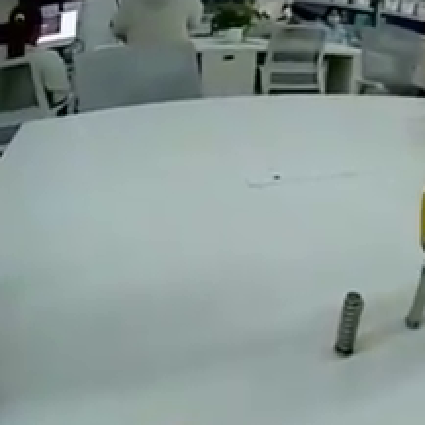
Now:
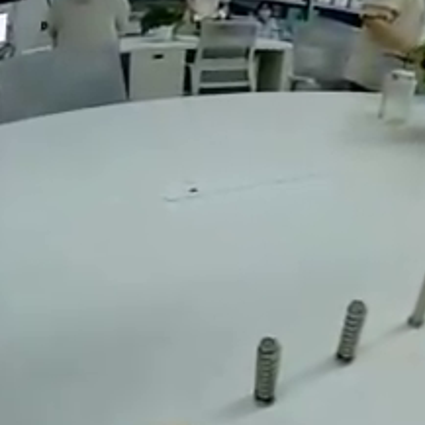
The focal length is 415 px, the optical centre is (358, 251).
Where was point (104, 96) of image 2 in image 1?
[180, 92]
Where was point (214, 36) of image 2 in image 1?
[284, 39]
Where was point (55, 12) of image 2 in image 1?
[125, 11]
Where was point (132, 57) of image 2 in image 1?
[203, 57]
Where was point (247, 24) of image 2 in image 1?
[316, 29]
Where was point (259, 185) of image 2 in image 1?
[337, 175]
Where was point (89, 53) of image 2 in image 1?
[167, 51]
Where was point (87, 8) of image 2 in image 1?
[160, 8]
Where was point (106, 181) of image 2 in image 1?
[193, 165]
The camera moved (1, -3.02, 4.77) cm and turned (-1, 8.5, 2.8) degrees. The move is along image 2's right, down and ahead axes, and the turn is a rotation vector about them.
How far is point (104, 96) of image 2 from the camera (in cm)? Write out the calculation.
In image 1: (180, 92)
Lens distortion: too large to triangulate
Depth ≈ 106.7 cm
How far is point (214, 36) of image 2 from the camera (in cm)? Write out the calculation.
In image 1: (284, 39)
Lens distortion: too large to triangulate
Depth ≈ 260.2 cm
